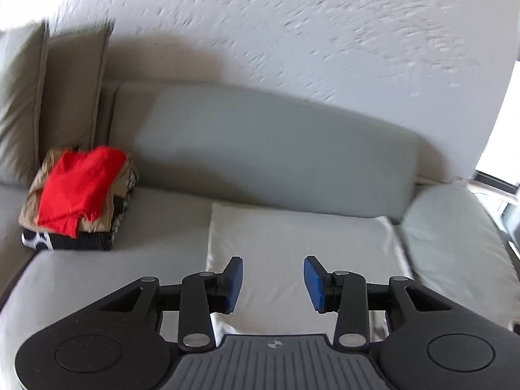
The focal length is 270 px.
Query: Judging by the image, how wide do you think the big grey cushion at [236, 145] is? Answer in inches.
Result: 7.8 inches.
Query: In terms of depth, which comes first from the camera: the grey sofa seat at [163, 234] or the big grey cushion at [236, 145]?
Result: The grey sofa seat.
